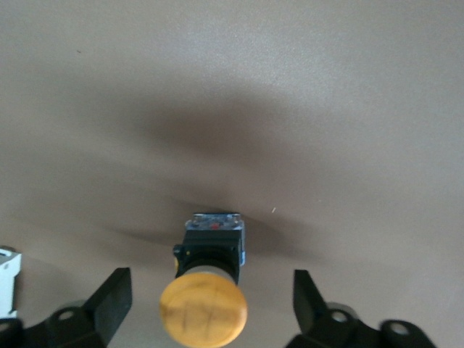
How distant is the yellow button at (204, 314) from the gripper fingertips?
4.4cm
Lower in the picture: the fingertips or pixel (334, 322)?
pixel (334, 322)
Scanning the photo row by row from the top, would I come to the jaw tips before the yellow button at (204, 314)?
yes
